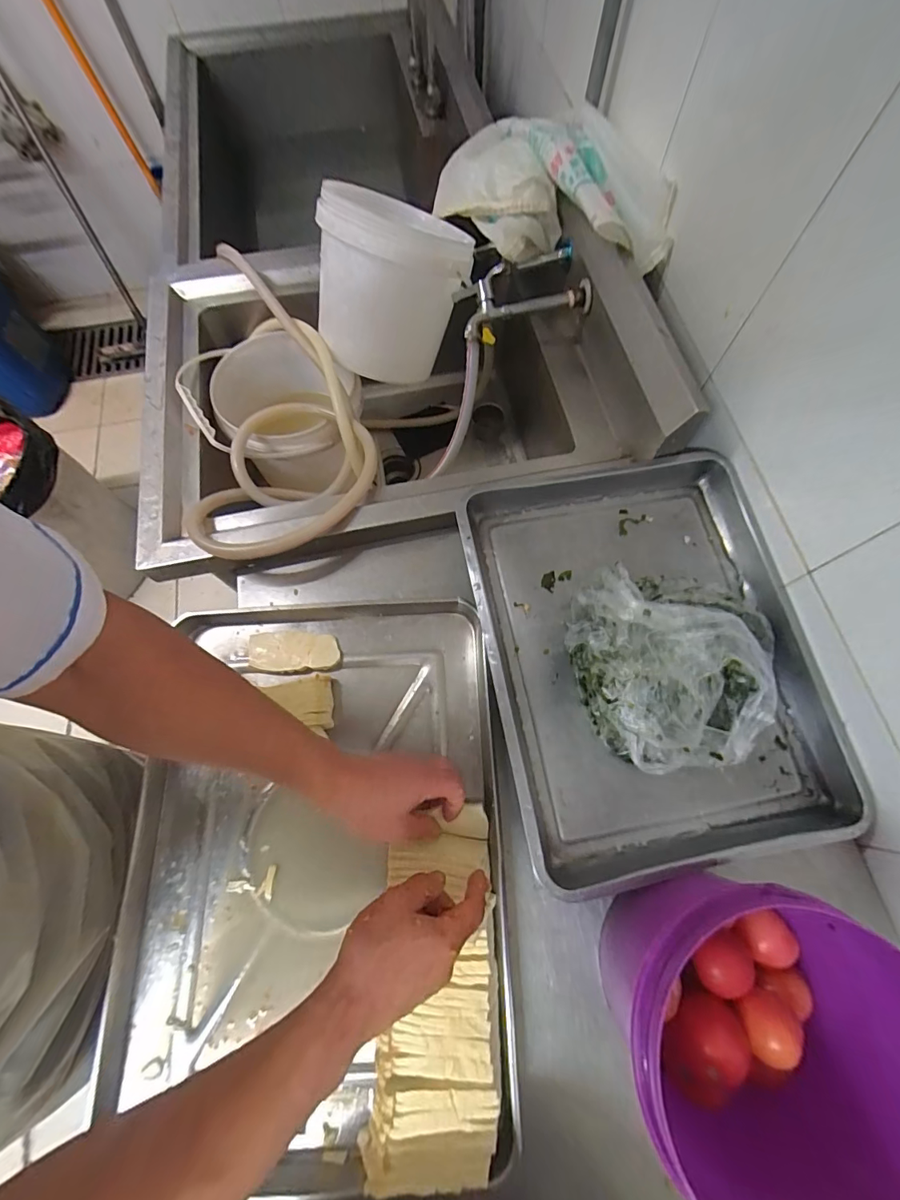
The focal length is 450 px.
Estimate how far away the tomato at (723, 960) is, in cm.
42.5
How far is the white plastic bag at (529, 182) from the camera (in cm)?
69.7
